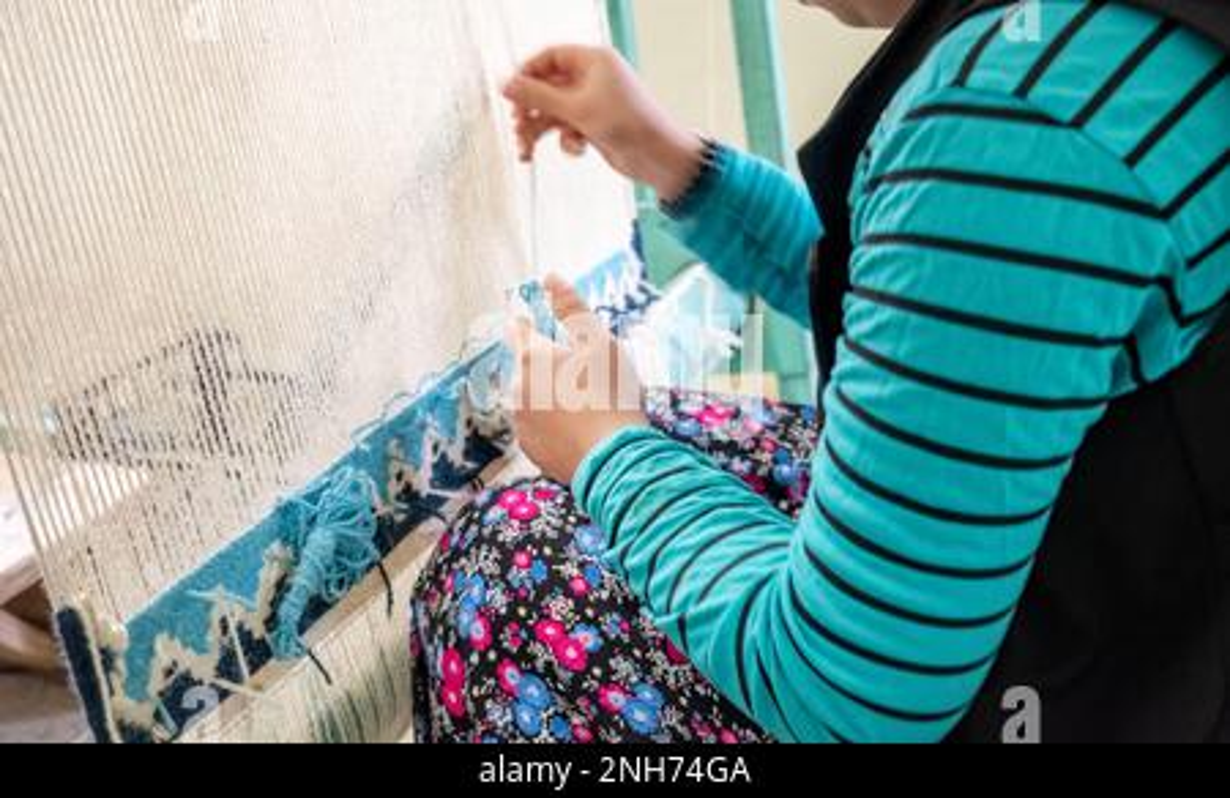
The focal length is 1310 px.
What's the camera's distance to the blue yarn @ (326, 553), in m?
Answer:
1.095m
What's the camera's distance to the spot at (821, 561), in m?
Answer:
0.798m
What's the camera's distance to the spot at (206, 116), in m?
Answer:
0.964m
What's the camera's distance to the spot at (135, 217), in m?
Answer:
0.925m
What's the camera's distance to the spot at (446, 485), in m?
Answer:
1.253m
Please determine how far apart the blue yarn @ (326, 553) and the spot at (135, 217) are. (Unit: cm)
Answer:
32.4cm
